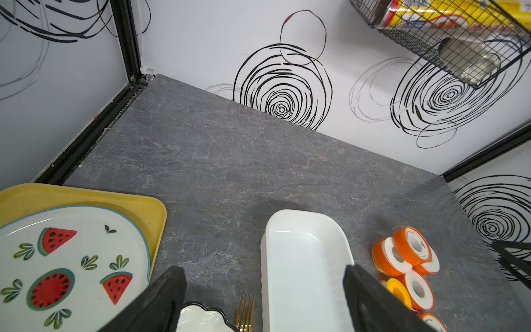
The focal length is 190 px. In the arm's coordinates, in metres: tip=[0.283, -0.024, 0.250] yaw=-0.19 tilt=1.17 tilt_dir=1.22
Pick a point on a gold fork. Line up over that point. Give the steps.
Gold fork: at (247, 316)
Going straight down, the gripper lands at: (211, 306)
Gap right in the image ≈ 0.061 m
Gap up in the image ≈ -0.009 m
Image right, in the arm's axes = (cos(yaw), sin(yaw)) = (cos(-0.19), sin(-0.19)) = (0.982, -0.189)
Image up, in the arm's axes = (-sin(yaw), cos(yaw)) = (0.189, 0.982)
Move = gap right × image right + gap up × image up = 0.061 × (0.982, -0.189) + (-0.009) × (0.189, 0.982) = (0.058, -0.020) m
Goal = tip + move = (0.283, -0.024) + (0.058, -0.020) = (0.341, -0.044) m
Length of the move = √(0.058² + (-0.020)²) = 0.061 m
Already lined up (within 0.02 m)? 0.061 ≥ 0.02, so no
